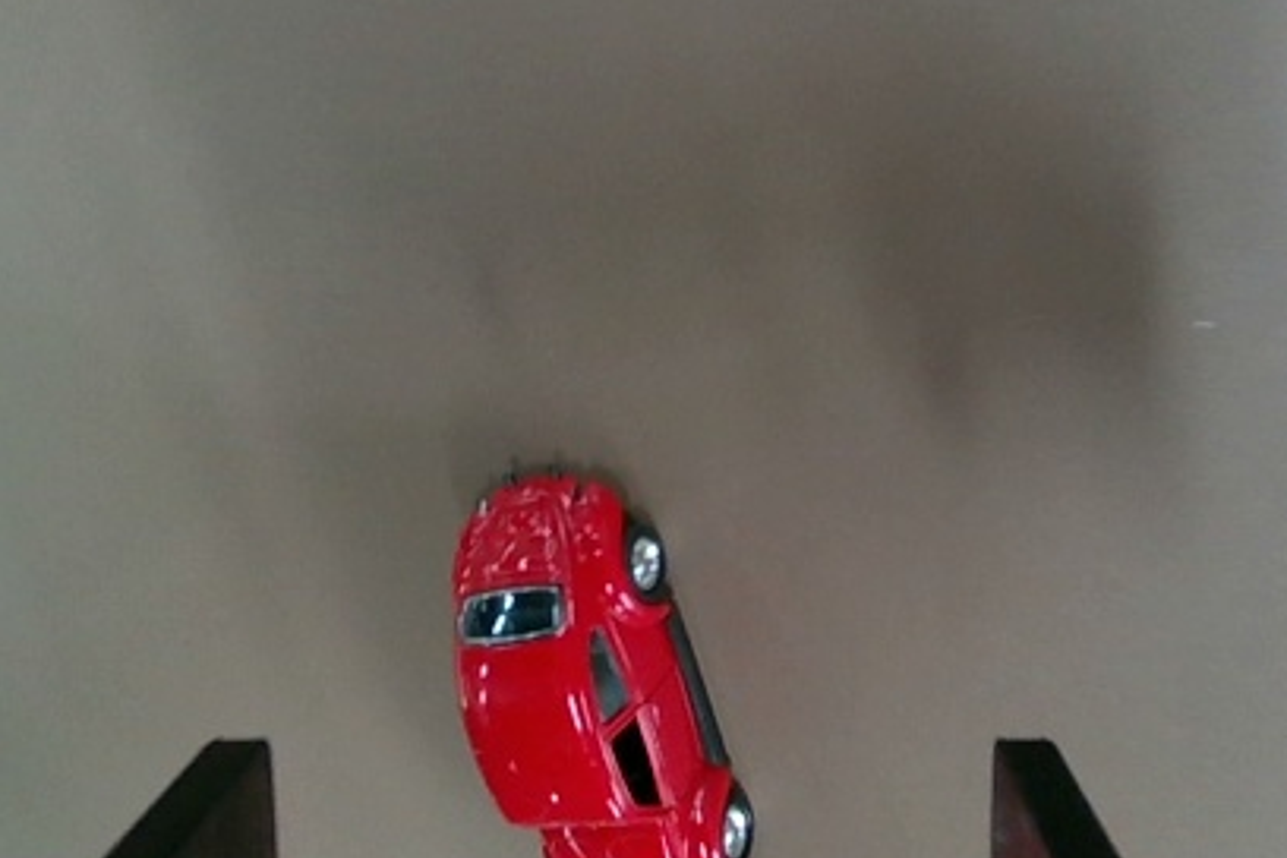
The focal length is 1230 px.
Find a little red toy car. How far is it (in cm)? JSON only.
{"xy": [594, 736], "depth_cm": 21.4}
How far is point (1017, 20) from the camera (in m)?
0.182
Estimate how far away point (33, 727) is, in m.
0.321
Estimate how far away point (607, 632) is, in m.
0.214
